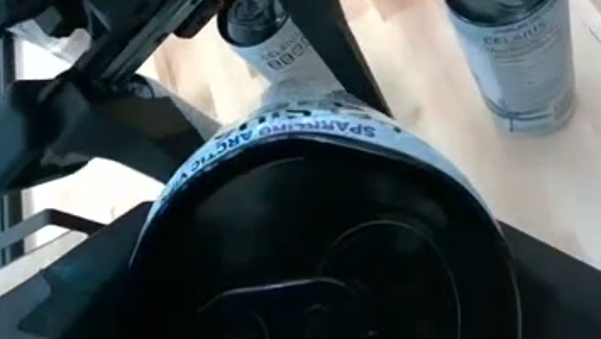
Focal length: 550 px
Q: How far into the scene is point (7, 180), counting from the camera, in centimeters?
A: 19
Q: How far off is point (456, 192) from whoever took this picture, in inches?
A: 3
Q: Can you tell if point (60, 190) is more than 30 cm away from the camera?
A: yes
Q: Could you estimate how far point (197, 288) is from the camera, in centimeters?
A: 7
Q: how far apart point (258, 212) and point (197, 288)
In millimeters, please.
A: 14
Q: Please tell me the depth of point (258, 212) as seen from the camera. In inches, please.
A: 3
